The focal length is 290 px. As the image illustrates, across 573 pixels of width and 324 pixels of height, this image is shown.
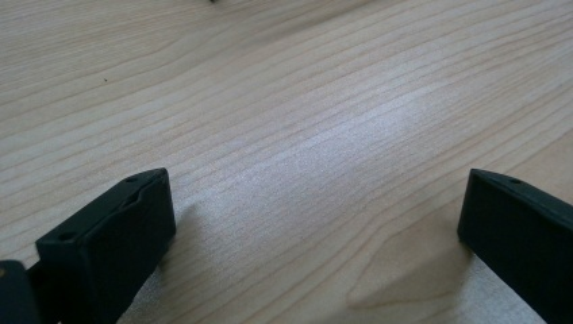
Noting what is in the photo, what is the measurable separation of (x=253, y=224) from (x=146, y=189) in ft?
0.122

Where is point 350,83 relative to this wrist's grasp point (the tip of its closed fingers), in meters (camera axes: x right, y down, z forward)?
(0.018, -0.041, 0.011)

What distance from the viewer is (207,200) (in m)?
0.101

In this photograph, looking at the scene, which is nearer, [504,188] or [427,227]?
[504,188]

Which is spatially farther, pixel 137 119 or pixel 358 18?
pixel 358 18

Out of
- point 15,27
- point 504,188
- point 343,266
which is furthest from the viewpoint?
point 15,27

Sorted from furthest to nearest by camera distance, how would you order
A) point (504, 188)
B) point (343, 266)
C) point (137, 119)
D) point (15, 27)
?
point (15, 27) > point (137, 119) > point (343, 266) > point (504, 188)

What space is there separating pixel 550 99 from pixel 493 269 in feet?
0.295

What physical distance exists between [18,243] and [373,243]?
115 mm

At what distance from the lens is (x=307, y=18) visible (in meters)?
0.142

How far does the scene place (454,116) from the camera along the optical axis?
0.382 ft

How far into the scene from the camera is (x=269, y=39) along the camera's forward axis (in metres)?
0.135

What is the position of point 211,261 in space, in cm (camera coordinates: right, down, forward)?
(-2.4, 3.1, 9.2)

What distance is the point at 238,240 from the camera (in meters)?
0.095

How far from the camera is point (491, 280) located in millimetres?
90

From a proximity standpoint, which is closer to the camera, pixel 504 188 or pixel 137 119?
pixel 504 188

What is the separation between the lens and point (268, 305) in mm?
86

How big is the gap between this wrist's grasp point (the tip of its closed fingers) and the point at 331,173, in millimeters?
11

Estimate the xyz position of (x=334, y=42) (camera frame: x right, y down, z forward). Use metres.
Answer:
(0.022, -0.055, 0.135)

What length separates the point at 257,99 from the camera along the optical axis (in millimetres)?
120

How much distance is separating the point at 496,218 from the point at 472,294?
0.030 metres

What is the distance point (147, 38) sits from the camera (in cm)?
13.6

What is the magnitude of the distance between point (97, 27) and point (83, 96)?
0.042 meters

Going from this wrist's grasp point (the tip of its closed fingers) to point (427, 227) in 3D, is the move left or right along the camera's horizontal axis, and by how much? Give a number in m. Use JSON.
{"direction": "right", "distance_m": 0.037}

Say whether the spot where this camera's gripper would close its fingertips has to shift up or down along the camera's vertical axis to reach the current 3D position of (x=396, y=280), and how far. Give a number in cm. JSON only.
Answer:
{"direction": "down", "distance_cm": 2.9}

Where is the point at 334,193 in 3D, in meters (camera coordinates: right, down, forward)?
(0.017, 0.011, 0.102)

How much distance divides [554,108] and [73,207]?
186mm
